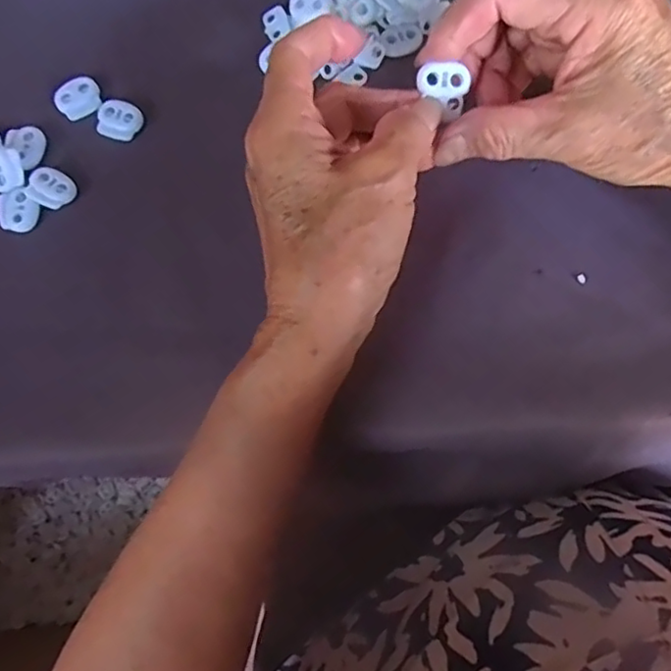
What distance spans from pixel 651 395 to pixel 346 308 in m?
0.16

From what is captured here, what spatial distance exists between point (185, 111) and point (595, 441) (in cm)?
26.0

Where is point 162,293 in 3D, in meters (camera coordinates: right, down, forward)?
(-0.082, -0.020, 0.293)

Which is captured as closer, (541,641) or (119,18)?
(541,641)

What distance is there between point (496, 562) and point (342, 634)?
8.6 centimetres

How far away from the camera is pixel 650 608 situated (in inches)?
9.84

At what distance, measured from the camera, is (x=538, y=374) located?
27.9cm

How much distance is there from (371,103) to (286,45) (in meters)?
0.04

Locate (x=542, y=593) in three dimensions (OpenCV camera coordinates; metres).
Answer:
(0.090, 0.112, 0.269)

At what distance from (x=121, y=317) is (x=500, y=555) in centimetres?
21.3

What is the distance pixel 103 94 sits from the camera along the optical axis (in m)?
0.31

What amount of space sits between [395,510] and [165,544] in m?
0.14

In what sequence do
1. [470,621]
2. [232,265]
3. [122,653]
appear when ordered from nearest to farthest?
[122,653] < [470,621] < [232,265]

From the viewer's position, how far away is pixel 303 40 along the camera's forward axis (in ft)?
0.83

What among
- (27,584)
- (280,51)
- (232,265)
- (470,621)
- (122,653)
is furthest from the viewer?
(27,584)

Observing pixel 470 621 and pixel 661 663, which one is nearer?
pixel 661 663

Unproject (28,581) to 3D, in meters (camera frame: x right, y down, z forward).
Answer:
(-0.375, 0.300, 0.754)

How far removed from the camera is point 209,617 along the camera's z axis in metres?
0.23

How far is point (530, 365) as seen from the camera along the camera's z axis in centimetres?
27.9

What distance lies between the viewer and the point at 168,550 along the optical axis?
0.23 metres

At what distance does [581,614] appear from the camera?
0.26 meters

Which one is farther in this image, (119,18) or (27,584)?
(27,584)

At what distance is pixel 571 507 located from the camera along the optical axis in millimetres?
312
